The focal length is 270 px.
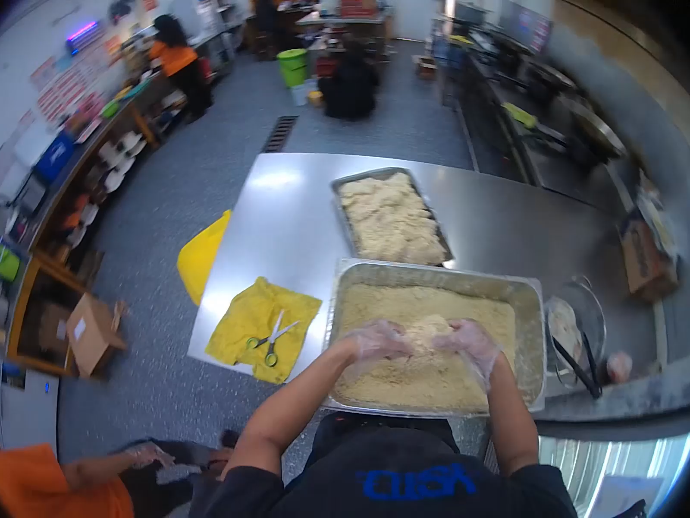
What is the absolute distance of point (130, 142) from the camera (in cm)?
190.2

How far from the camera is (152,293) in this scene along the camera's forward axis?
5.244 ft

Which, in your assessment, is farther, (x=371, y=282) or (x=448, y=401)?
(x=371, y=282)

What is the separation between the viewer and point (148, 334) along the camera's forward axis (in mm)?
1454

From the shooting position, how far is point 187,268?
3.664 ft

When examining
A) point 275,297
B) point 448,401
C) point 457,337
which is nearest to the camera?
point 457,337

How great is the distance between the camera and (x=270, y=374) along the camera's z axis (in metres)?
0.603

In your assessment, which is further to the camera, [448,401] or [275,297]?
[275,297]

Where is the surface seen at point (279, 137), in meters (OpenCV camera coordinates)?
(-0.605, -1.149, 2.258)

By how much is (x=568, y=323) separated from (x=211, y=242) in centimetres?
149.7

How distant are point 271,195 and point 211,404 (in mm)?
1264

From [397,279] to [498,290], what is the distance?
0.279 meters

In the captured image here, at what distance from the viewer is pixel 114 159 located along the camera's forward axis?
1.807 metres

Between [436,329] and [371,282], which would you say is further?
[371,282]

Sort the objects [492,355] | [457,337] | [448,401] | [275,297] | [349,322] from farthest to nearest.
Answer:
[275,297] > [349,322] > [448,401] > [457,337] > [492,355]

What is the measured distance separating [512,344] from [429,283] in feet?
1.015

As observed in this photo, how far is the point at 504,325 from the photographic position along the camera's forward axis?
61.7cm

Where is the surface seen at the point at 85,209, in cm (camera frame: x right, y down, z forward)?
(-241.2, -48.2, 155.1)

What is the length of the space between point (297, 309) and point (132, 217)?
219.6 centimetres

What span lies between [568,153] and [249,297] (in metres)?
1.772

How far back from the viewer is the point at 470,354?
39.8cm

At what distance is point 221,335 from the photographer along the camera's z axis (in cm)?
66.3

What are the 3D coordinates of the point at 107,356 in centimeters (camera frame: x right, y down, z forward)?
(-184.1, 76.5, 134.1)
